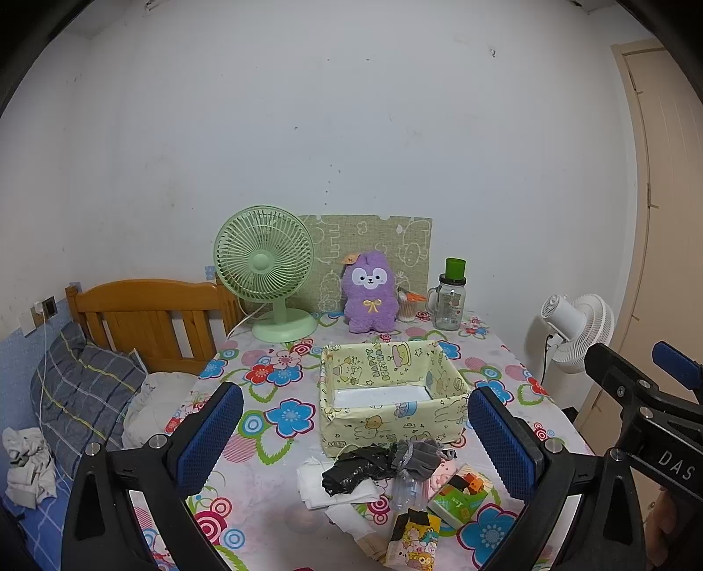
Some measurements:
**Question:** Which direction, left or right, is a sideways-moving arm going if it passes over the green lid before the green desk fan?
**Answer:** left

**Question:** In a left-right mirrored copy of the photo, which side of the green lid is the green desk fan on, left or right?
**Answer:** right

